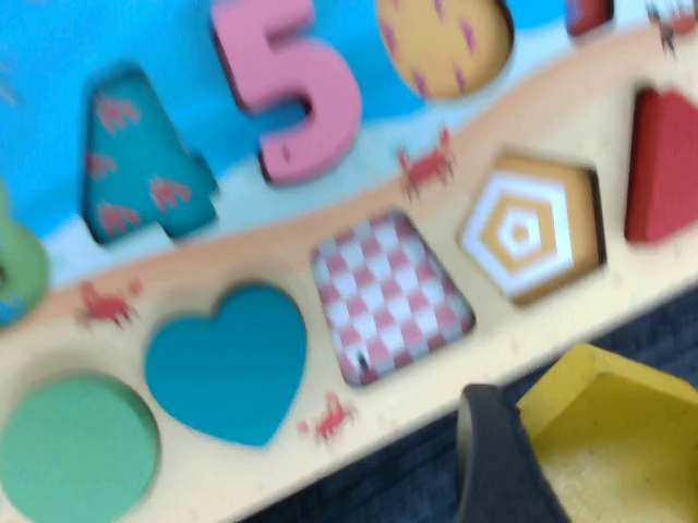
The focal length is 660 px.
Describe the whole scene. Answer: A children's puzzle board with a painted sea and sandy beach lies at an angle on a dark fabric surface. It holds colourful number and shape pieces, while some slots are empty and show patterned bottoms. At the lower right, a yellow block is next to a dark gripper finger.
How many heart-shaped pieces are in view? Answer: One
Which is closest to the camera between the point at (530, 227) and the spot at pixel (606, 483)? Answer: spot at pixel (606, 483)
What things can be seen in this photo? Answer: A beach-themed wooden puzzle board with number and shape pieces and cut-outs, a yellow block, a dark gripper finger and a dark fabric surface.
